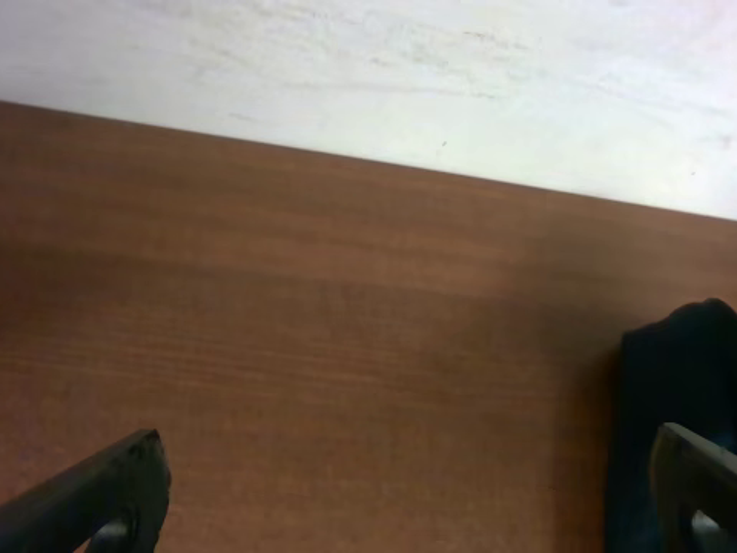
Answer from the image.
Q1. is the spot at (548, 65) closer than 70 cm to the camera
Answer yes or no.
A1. Yes

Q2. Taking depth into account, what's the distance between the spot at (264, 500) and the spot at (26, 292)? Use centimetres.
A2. Just about 23.0 cm.

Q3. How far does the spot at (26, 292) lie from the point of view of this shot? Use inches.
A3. The spot at (26, 292) sits about 14.9 in away.

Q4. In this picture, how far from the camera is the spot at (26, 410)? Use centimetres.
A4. It's 33.3 cm away.

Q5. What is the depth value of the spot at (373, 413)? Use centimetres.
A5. About 36.1 cm from the camera.

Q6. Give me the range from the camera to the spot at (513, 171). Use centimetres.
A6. 51.1 cm.

